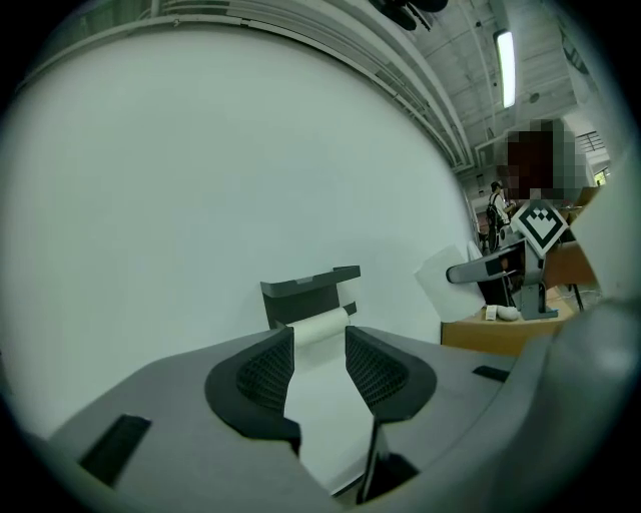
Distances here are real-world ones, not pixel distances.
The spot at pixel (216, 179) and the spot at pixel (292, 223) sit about 7.5 in from each other.
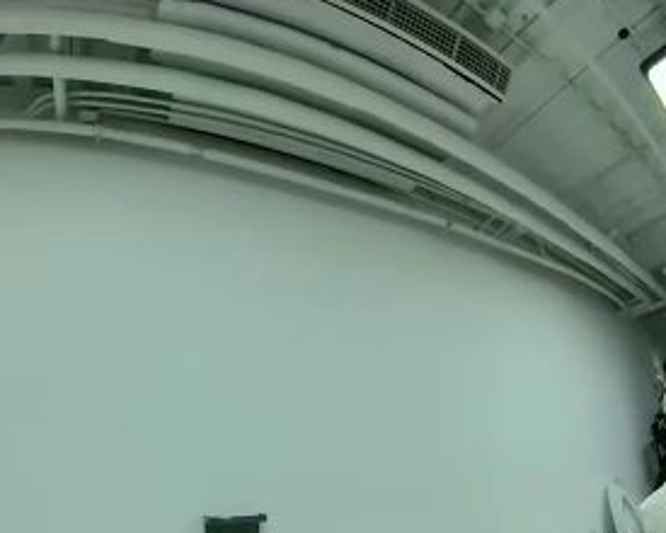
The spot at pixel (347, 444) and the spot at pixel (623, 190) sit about 117.7 in from each other.
